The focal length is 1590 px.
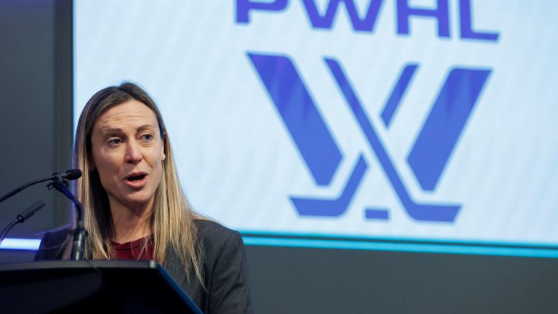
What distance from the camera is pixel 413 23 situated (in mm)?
7473

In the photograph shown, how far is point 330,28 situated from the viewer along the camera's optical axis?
736cm

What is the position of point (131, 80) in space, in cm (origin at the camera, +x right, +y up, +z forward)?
(-67, 35, 718)

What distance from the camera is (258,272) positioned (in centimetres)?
715

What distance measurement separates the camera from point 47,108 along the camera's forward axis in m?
7.20

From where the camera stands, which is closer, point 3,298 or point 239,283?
point 3,298

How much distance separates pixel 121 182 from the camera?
197 inches

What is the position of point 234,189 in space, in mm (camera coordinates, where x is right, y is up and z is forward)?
(-199, -144, 7102)

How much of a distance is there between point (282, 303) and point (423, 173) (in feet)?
2.89

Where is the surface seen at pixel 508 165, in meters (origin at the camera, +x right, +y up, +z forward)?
(1.06, -0.04, 7.37)

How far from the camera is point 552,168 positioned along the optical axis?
293 inches

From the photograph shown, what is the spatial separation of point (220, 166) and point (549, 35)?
1.77 metres

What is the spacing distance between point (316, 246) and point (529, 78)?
1349mm

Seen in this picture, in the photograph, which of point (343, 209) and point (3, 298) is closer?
point (3, 298)

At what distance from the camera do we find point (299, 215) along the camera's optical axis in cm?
708

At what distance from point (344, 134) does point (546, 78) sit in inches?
42.1

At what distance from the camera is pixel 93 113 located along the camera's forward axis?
5180 millimetres

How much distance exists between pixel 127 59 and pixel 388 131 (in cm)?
123

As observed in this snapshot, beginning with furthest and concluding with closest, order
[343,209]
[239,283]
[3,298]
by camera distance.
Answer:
[343,209] > [239,283] > [3,298]

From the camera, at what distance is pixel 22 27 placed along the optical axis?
731 cm

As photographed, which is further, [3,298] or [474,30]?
[474,30]

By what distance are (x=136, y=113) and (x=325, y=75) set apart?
2.30 meters

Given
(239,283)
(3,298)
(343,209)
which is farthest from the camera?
(343,209)
